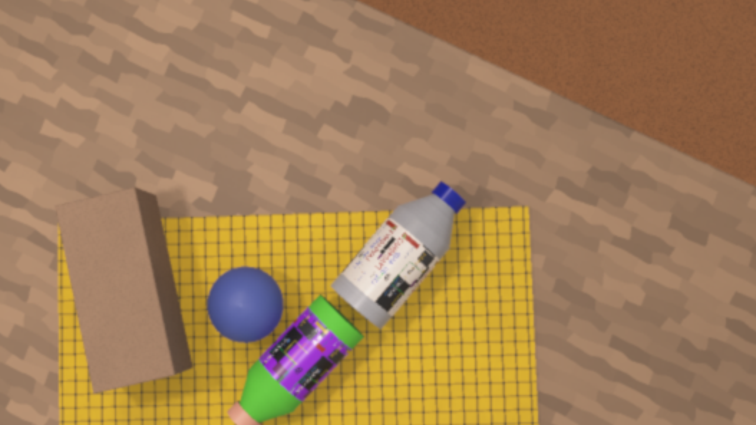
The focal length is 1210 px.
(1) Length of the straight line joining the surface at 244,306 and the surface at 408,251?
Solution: 147 millimeters
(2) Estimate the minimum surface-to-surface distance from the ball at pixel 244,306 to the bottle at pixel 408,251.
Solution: 43 millimeters
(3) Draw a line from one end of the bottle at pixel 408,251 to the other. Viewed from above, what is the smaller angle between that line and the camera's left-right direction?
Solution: 50 degrees
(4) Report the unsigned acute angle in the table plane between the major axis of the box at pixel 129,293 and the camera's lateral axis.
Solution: 77 degrees
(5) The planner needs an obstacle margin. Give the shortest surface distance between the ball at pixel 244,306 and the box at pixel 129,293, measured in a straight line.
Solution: 29 millimeters
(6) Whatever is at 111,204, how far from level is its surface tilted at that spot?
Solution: 0 degrees
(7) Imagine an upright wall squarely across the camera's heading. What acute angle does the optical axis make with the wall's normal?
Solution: 86 degrees
